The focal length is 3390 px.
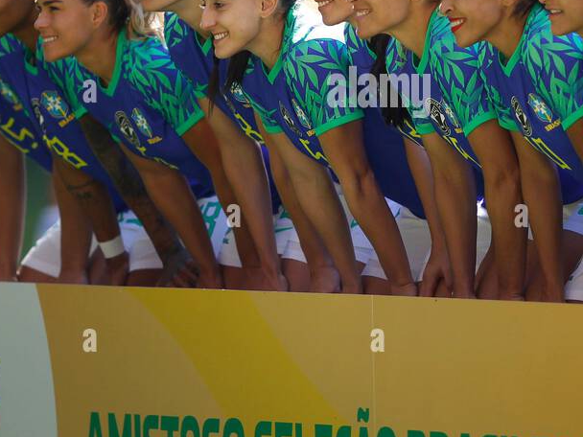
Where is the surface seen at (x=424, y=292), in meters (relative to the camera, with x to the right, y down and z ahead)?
(0.39, 0.22, 9.99)

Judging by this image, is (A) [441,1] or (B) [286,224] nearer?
(A) [441,1]

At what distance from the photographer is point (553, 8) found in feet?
29.5

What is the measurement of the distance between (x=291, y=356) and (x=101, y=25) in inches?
90.1

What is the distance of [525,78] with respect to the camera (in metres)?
9.52

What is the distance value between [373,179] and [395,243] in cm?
21

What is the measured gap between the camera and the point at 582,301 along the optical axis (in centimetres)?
978

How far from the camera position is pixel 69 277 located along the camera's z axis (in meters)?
12.2

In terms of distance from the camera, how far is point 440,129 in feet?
32.8

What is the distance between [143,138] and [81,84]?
1.28 feet

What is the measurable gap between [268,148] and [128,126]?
54cm

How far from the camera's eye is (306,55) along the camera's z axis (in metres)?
10.4

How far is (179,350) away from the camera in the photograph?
9.91m

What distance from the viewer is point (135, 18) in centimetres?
1142

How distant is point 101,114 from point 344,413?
104 inches

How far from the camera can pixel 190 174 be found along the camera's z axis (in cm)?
1176

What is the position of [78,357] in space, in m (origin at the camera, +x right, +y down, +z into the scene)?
(-0.65, 0.42, 10.31)

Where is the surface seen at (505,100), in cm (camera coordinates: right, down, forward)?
(61, -34, 971)

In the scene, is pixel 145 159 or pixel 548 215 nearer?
pixel 548 215

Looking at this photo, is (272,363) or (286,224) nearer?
(272,363)

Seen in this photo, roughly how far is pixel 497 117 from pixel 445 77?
19 centimetres
